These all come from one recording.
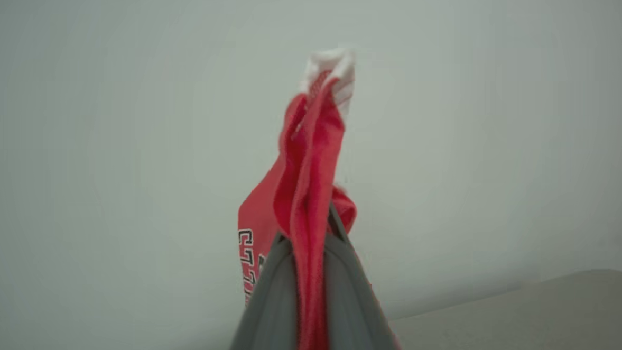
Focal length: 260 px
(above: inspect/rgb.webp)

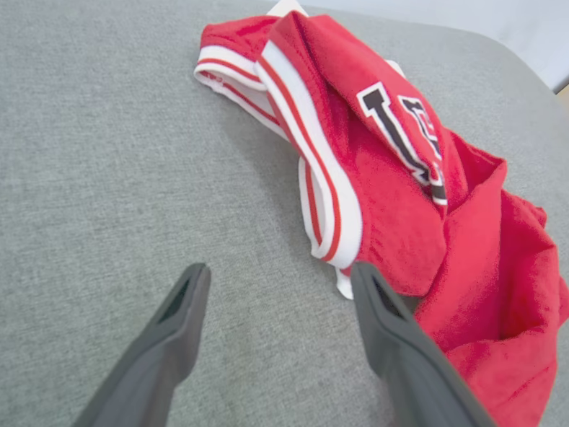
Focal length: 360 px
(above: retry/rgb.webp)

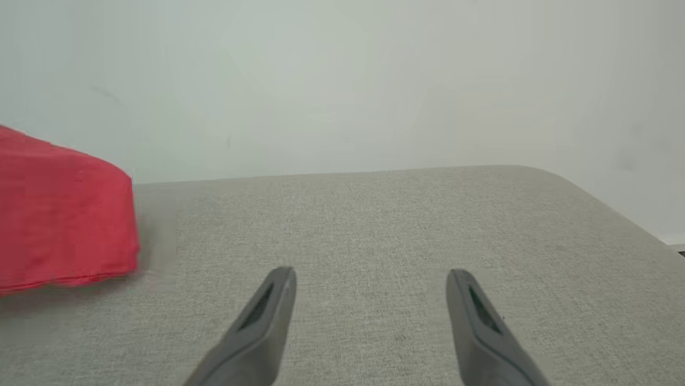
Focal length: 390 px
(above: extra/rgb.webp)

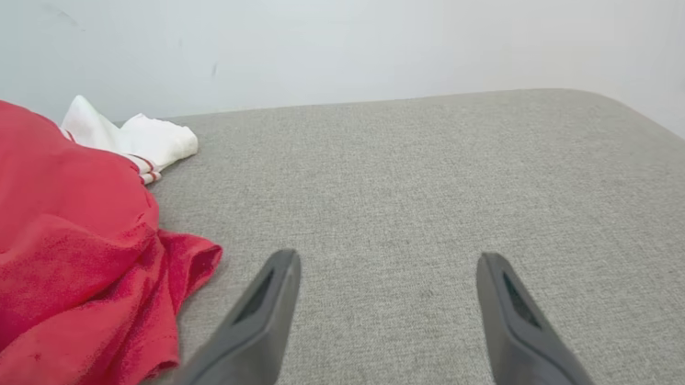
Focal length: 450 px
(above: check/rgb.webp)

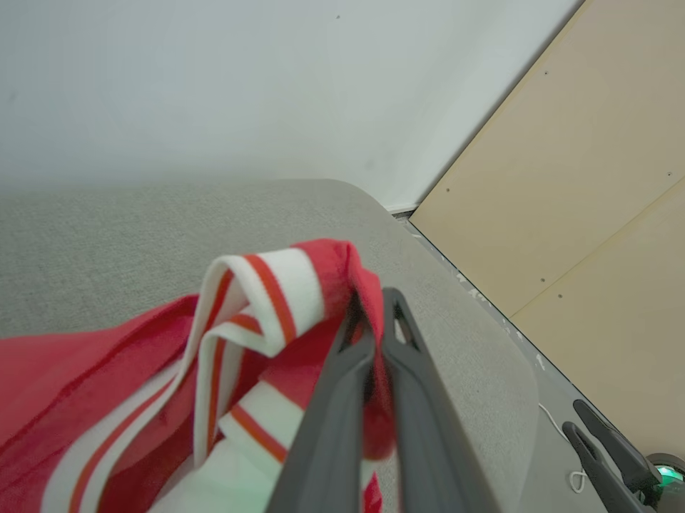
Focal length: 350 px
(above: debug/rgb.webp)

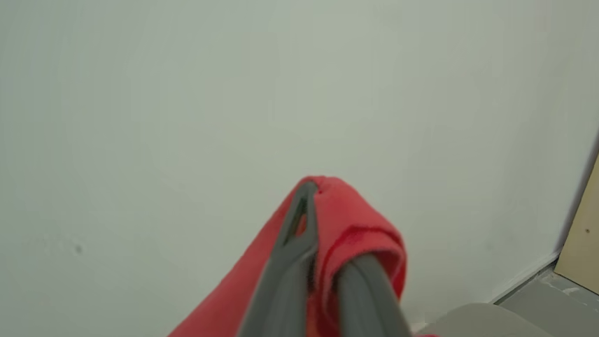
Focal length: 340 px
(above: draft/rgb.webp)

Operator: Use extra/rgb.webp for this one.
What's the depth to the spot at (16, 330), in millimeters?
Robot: 229 mm
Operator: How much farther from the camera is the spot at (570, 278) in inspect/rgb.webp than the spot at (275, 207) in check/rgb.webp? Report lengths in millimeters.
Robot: 376 mm
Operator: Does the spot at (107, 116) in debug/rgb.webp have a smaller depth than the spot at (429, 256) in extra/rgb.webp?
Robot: No
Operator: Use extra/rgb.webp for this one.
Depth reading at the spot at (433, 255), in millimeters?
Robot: 289 mm
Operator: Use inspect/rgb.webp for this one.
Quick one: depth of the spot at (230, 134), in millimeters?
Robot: 446 mm
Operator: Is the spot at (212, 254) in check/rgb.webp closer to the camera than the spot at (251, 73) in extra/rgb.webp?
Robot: Yes
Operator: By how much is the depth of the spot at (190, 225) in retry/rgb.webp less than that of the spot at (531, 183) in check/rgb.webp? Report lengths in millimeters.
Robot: 115 mm
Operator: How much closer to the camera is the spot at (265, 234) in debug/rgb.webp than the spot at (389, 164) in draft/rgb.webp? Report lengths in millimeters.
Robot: 138 mm
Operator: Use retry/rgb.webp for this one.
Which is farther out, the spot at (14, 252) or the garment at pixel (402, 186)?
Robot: The garment at pixel (402, 186)
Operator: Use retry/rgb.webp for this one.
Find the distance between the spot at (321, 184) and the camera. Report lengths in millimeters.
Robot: 170 mm
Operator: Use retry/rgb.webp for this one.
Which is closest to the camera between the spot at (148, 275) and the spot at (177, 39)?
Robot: The spot at (148, 275)
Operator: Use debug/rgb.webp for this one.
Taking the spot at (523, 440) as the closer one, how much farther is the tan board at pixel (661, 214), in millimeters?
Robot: 499 mm
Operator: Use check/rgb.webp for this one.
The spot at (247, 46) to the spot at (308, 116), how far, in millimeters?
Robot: 231 mm
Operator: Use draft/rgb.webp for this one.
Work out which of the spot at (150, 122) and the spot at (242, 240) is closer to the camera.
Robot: The spot at (150, 122)
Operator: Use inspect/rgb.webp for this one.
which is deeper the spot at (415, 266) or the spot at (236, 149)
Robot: The spot at (415, 266)
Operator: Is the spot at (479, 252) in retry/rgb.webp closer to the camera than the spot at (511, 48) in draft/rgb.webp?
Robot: Yes
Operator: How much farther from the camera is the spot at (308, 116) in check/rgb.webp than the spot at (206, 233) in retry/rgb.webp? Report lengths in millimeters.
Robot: 240 mm
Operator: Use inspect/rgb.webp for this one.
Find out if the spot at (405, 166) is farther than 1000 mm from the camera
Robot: No
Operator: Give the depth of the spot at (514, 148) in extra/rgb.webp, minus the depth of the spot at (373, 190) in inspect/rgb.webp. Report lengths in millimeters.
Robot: 167 mm
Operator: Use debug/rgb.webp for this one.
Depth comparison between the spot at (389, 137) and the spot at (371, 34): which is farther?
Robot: The spot at (389, 137)
